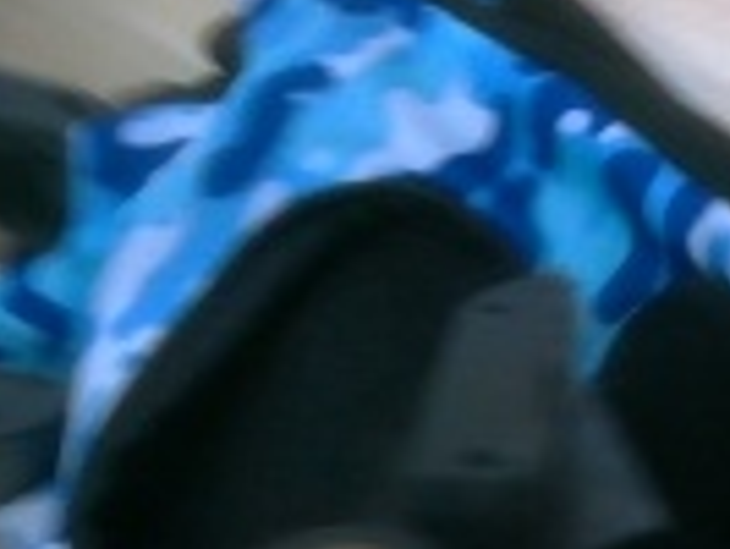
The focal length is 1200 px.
1. how far away is the spot at [436, 68] from the camera in this shot
Answer in millimetres. Leave out the unit.
121
2. What's the distance from my viewpoint to the spot at [150, 458] (millimetres)? Leave out the unit.
109
3. Compute the depth of the glove at [365, 161] in camera coordinates. Answer in millimetres. Leave out the unit.
116
